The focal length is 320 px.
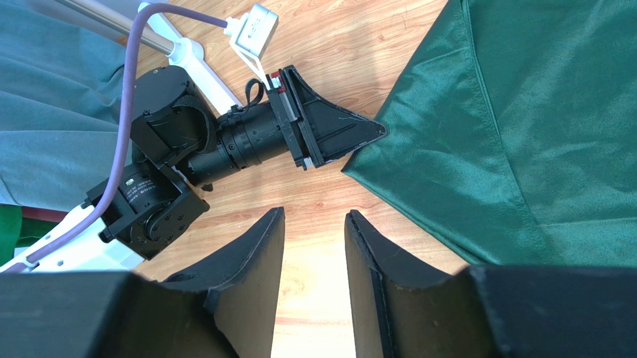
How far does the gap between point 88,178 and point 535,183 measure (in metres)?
0.47

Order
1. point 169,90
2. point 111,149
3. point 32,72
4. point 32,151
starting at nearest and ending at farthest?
point 169,90, point 32,151, point 111,149, point 32,72

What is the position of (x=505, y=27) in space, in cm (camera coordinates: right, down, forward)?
(18.7, -14.7, 31.1)

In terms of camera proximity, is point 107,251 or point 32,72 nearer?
point 107,251

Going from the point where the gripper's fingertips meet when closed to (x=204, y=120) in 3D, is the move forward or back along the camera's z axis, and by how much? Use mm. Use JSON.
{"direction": "forward", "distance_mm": 121}

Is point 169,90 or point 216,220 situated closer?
point 169,90

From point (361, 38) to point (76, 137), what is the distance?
354mm

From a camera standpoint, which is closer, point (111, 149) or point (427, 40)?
point (427, 40)

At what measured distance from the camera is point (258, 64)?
29.5cm

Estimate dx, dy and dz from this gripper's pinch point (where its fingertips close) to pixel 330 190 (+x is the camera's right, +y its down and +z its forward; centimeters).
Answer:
(1.9, -0.2, 23.8)

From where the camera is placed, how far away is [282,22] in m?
0.46

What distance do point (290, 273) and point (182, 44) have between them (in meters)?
0.40

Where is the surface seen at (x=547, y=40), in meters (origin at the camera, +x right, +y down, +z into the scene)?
(0.214, -0.127, 0.292)

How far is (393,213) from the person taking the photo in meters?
0.35

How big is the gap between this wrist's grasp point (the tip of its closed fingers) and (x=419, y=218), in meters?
0.21

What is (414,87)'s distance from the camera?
0.35m

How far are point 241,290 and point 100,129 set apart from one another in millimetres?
510

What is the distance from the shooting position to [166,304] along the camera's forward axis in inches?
1.55

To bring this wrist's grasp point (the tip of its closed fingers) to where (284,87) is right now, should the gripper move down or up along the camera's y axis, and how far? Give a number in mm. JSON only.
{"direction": "up", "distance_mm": 100}

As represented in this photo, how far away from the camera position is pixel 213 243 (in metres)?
0.47

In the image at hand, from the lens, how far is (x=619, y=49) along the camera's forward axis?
26.6 centimetres

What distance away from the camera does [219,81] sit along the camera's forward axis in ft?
1.63

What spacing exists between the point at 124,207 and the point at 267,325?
0.774 feet

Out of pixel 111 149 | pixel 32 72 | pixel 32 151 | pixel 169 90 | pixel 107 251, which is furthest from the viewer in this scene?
pixel 32 72

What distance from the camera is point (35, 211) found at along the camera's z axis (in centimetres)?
42.5

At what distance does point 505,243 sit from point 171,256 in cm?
47.0

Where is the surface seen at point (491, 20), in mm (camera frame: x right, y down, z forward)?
(177, -158, 318)
